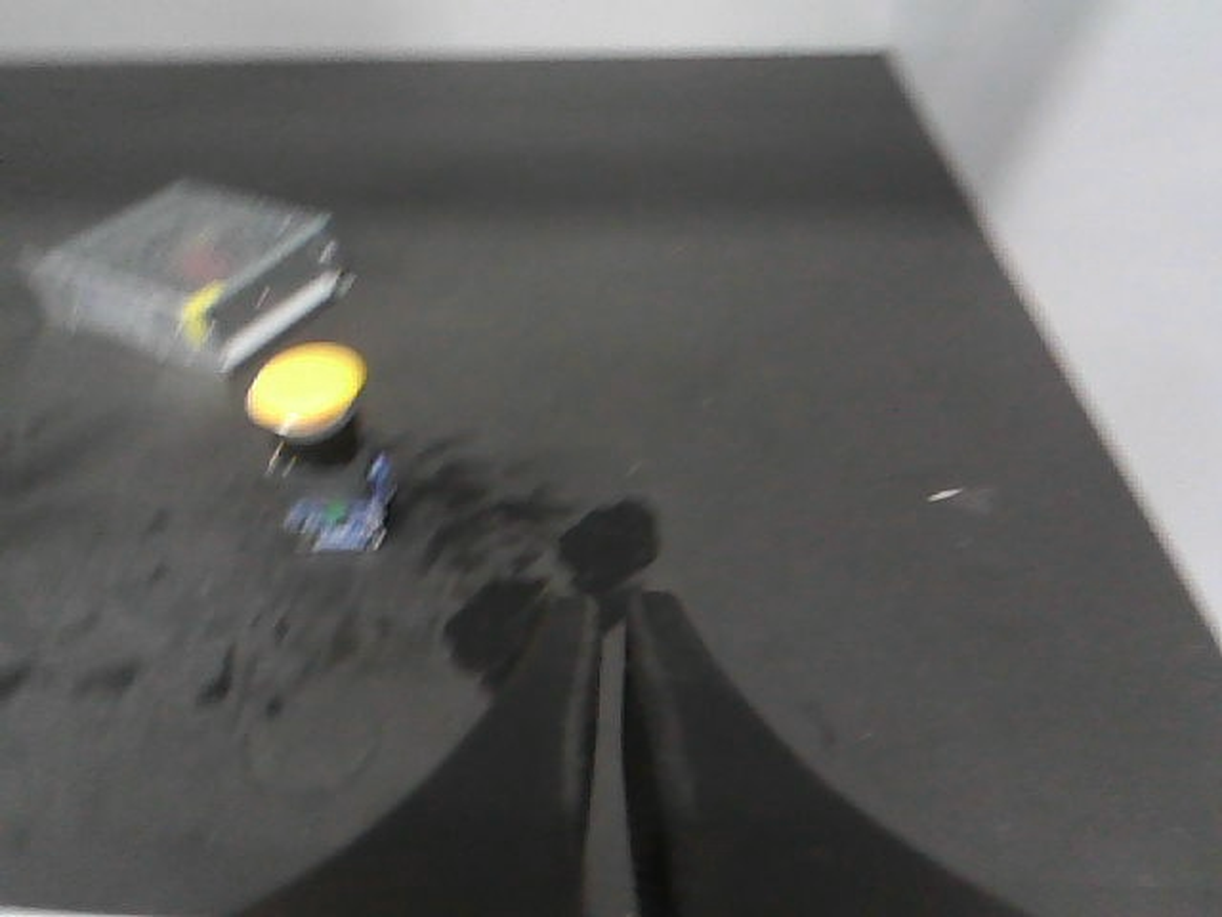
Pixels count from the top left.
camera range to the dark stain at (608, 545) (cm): 37.9
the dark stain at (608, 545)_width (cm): 4.0
